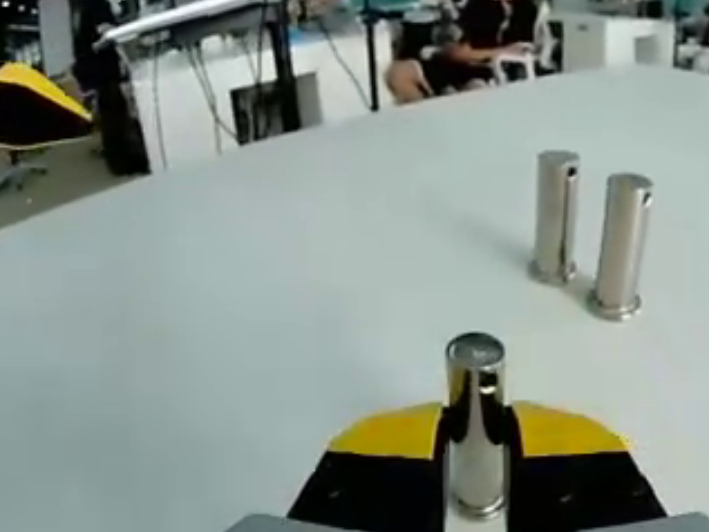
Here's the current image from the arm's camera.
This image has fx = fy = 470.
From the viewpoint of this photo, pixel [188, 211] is 36.8 centimeters away.
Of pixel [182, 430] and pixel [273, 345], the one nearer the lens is pixel [182, 430].
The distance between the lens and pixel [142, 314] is 24.6 centimeters.
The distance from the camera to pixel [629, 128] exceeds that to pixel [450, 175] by 6.1 centimeters.
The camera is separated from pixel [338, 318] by 22.5 centimeters.
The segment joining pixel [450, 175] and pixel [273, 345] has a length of 21.8 centimeters.
